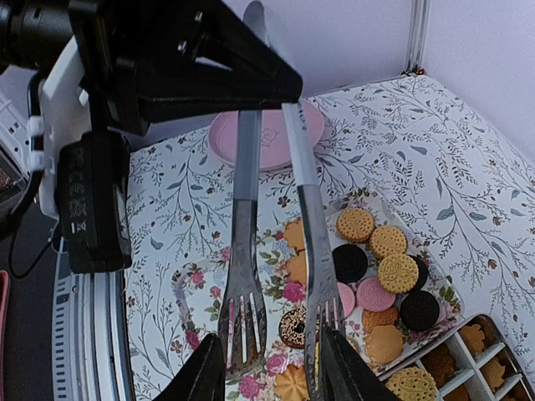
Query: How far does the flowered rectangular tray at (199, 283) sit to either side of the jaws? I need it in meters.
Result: Left: 0.086 meters.
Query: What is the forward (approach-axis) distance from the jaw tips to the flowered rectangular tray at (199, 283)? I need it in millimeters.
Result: 197 millimeters.
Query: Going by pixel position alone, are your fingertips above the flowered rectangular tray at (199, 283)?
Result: No.
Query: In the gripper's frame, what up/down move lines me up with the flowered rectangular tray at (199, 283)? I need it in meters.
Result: Down: 0.151 meters.
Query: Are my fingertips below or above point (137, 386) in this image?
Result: Above.
